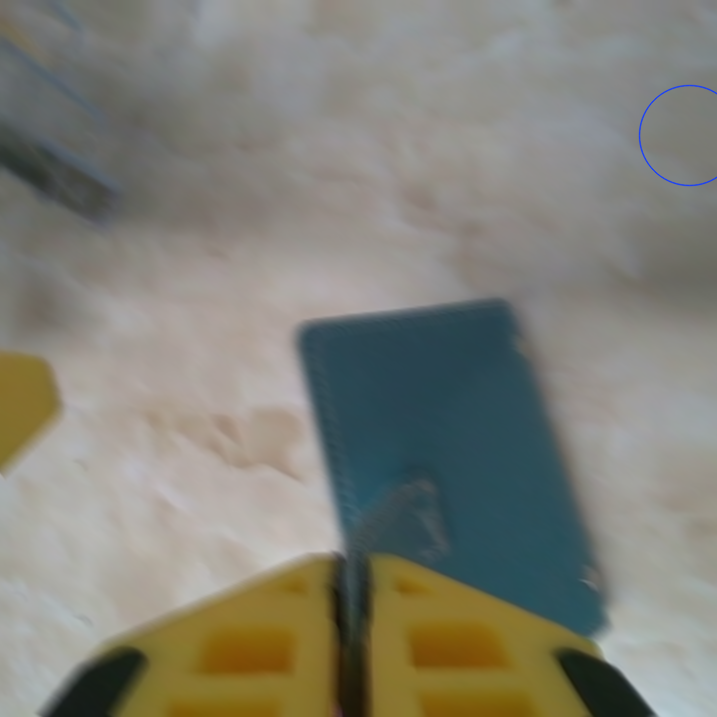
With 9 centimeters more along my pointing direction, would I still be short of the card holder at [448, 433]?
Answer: no
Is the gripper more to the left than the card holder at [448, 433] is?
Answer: yes
